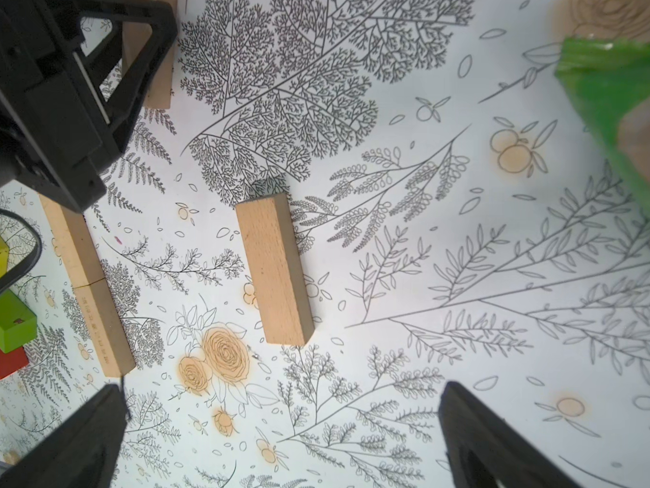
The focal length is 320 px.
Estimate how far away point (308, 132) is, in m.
0.157
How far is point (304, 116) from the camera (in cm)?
15.6
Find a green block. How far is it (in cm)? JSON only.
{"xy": [7, 320], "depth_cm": 32.7}
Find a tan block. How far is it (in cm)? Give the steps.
Location: (264, 218)
Edge pixels: (260, 198), (291, 344)
Size in pixels = √((291 - 260)² + (344 - 198)²) = 149 px
True size ≈ 7.5 cm
Distance from the camera = focal length · true size / size in pixels = 320 · 7.5 / 149 = 16.1 cm
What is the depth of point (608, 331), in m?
0.121
